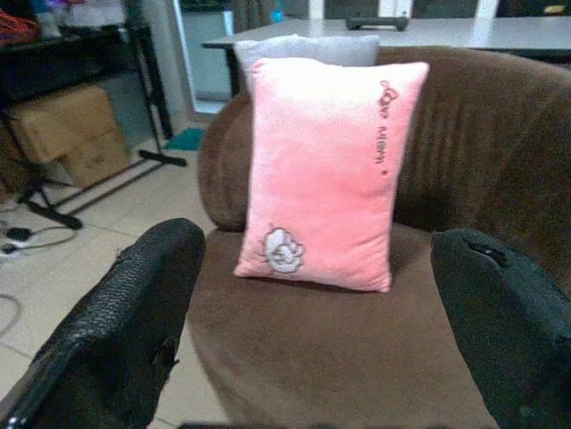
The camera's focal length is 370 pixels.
What's the depth of the spot at (389, 85) in this frame, in cm? In this image, the depth of the spot at (389, 85) is roughly 56.3 cm.
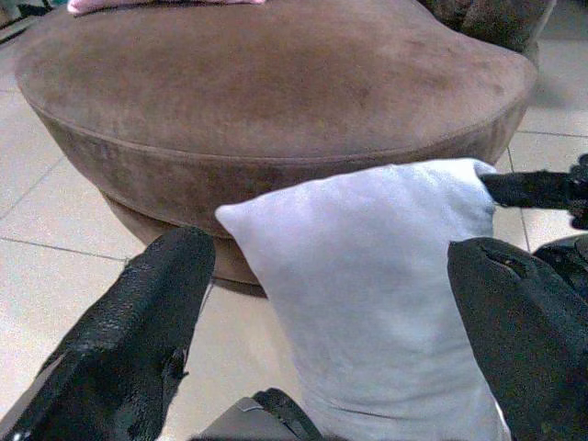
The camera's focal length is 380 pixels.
What's the depth of the spot at (504, 294) in this frame, in cm? In this image, the depth of the spot at (504, 294) is roughly 7.6 cm.
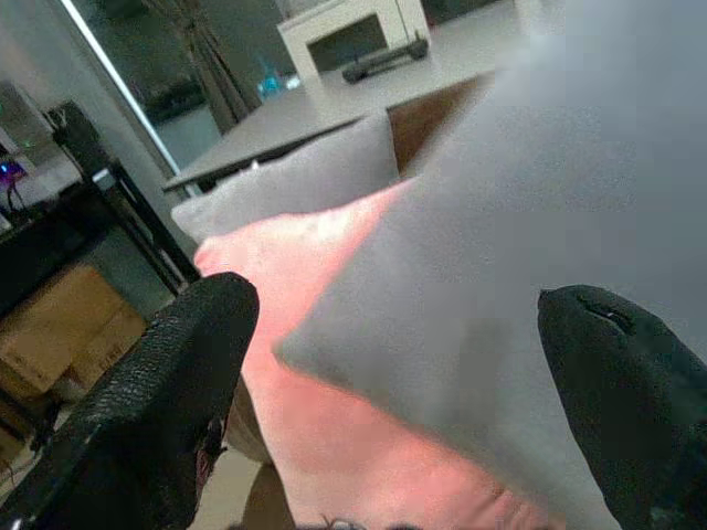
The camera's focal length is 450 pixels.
What's the depth of the spot at (270, 400) in this frame, in cm? In this image, the depth of the spot at (270, 400) is roughly 41.6 cm.
